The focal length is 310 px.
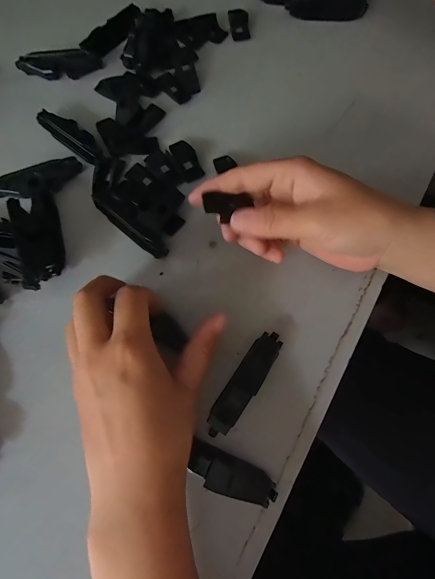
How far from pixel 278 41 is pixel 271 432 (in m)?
0.38

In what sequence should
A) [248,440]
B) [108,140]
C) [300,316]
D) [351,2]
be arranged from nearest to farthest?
[248,440] < [300,316] < [108,140] < [351,2]

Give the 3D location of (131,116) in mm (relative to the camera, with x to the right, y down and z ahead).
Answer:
(-80, -162, 295)

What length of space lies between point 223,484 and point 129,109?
32.0 cm

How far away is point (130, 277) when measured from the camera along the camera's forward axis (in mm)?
250

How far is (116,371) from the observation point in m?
0.17

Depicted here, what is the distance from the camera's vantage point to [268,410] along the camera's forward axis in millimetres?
226

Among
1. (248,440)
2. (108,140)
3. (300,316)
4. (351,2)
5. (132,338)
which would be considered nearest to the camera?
(132,338)

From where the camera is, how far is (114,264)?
0.25 m

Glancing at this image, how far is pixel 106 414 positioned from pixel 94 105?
28.5 centimetres

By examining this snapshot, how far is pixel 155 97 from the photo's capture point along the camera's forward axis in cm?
30.4

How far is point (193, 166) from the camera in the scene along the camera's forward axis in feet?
0.92

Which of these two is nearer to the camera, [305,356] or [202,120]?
[305,356]

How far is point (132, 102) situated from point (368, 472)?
0.45m

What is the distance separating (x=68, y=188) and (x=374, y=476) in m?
0.43

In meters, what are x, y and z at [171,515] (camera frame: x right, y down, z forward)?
(-0.023, 0.112, 0.156)

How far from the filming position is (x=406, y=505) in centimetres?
33.3

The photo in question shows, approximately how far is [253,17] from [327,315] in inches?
12.82

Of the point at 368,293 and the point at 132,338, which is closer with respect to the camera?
the point at 132,338

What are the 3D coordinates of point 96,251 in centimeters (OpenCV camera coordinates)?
(-9.9, -3.1, 25.8)

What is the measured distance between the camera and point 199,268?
0.844 feet

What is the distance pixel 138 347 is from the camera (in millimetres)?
178

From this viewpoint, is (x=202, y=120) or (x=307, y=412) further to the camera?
(x=202, y=120)
